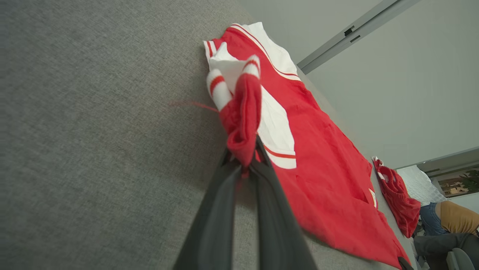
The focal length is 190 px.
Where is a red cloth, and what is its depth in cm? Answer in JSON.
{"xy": [405, 206], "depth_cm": 40.6}
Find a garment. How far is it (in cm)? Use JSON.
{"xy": [322, 166], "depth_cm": 24.3}
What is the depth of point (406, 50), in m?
0.608
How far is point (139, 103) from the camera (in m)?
0.129
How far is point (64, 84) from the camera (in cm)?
10.4
